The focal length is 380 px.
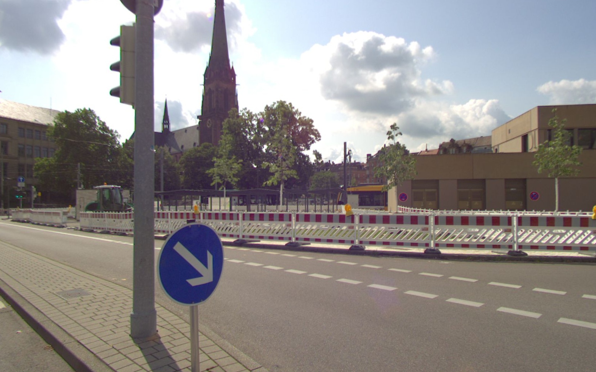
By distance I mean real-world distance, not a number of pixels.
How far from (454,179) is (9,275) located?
24716 mm

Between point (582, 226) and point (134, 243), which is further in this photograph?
point (134, 243)

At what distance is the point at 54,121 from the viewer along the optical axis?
251 feet

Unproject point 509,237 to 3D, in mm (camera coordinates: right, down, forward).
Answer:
(7676, 1835, 13863)

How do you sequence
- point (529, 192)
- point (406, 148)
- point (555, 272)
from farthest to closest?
point (529, 192)
point (406, 148)
point (555, 272)

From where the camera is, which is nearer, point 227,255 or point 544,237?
point 227,255

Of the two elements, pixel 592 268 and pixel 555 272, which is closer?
pixel 555 272

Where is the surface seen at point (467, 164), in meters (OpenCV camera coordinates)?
(11.46, -1.38, 25.78)

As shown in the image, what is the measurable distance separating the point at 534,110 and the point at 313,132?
4842cm

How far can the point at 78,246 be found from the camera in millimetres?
13890

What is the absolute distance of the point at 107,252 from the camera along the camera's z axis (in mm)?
11644

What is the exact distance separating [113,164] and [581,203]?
77964mm

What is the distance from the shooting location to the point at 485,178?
25.5 m

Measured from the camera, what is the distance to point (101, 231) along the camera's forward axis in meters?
20.6

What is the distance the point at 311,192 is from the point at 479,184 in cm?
1144

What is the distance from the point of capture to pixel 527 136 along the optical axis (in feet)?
90.2

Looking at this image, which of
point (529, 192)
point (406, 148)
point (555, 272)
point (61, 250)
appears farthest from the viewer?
point (529, 192)

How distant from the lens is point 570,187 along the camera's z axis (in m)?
24.6

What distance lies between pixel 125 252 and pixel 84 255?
1149 millimetres

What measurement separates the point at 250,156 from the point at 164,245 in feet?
200

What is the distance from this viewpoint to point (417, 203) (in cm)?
2652

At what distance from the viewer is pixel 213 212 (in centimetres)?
3876

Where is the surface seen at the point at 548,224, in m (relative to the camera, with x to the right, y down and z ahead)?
(6.66, 1.00, 10.14)
